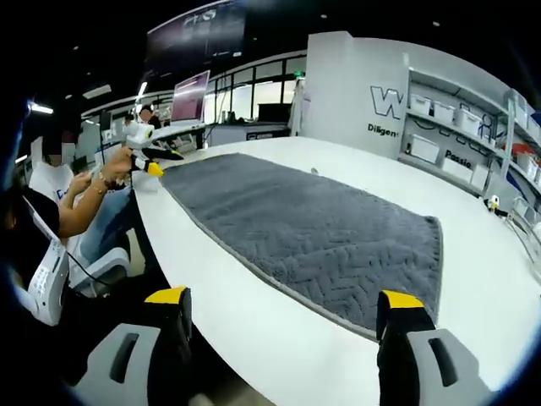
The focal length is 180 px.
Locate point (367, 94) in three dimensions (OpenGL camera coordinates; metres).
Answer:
(1.313, 1.755, -2.055)

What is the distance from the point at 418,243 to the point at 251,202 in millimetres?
296

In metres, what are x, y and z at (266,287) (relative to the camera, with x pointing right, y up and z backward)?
(-0.014, -0.081, -0.177)

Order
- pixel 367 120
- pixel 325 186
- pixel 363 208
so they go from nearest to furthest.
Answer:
pixel 363 208 → pixel 325 186 → pixel 367 120

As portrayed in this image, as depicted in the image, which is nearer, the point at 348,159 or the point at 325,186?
the point at 325,186

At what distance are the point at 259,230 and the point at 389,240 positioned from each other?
0.191 metres

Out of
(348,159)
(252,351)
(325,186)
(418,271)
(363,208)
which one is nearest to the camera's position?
(252,351)

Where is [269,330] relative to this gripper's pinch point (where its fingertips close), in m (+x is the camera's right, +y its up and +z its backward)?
(-0.021, -0.051, -0.005)

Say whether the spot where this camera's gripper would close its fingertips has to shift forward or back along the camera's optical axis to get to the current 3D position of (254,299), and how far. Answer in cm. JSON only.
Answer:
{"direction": "forward", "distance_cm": 3.3}

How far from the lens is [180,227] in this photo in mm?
251

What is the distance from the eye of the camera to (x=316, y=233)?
247 millimetres

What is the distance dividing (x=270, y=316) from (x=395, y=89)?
2.966 meters

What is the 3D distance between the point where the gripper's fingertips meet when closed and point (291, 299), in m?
0.050

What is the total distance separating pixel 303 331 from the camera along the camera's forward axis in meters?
0.133

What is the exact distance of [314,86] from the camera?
94.92 inches

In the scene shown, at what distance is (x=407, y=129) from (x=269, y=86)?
3.326 meters

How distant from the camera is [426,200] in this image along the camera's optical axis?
404 millimetres

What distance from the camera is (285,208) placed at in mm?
304

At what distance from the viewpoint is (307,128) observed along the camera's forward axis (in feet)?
9.178

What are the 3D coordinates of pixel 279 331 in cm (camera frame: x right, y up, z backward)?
(-0.1, -10.7, -13.3)

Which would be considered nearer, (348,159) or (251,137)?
(348,159)

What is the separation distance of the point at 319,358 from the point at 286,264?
0.361ft

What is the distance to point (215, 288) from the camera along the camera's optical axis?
167 mm

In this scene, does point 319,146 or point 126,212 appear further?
point 319,146

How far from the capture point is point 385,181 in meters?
0.505

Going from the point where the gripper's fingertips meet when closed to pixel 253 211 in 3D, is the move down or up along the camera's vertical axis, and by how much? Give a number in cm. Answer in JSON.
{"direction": "up", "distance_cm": 5.4}

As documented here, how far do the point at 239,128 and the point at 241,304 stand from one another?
8.310ft
